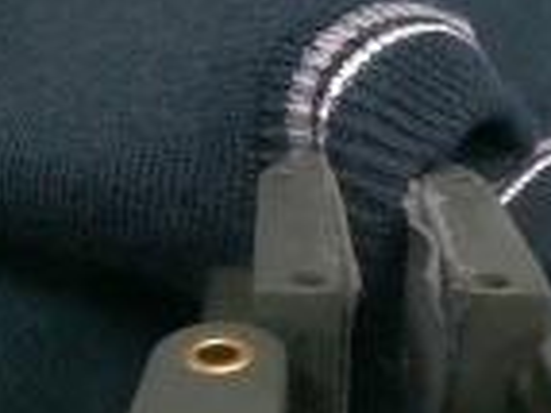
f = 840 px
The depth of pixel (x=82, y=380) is 15.4 centimeters.
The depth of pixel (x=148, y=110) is 13.3 centimeters.
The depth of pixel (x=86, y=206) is 13.3 centimeters.
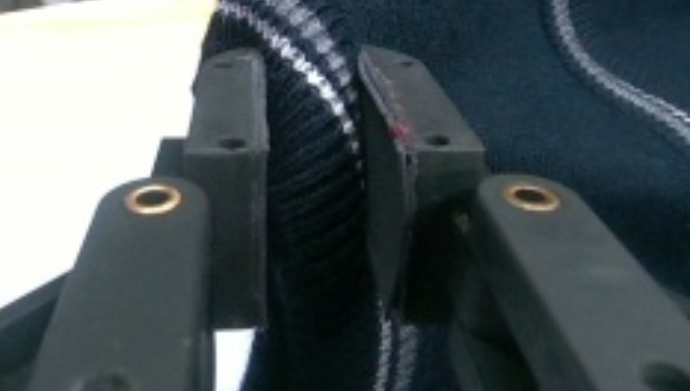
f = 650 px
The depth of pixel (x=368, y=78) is 10.6 centimeters.
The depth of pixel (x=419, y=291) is 9.5 centimeters.
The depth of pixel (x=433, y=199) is 9.0 centimeters.
